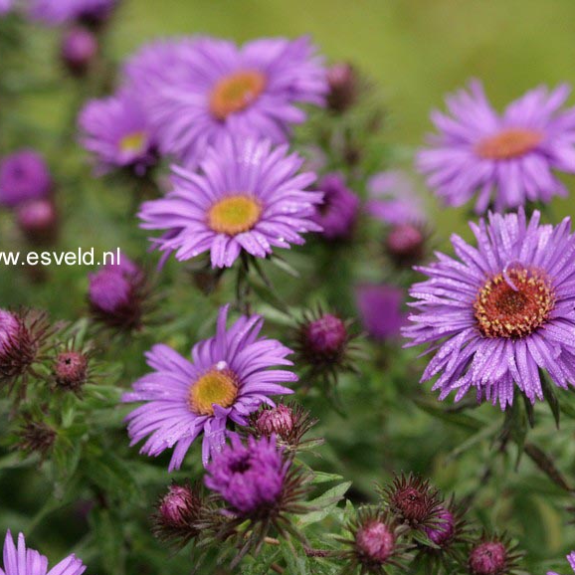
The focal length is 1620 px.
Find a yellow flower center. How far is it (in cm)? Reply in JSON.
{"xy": [513, 303], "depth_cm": 30.1}
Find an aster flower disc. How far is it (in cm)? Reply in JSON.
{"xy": [512, 310], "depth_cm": 29.9}
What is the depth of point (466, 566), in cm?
30.2
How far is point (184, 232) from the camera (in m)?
0.326
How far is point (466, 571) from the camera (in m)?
0.302
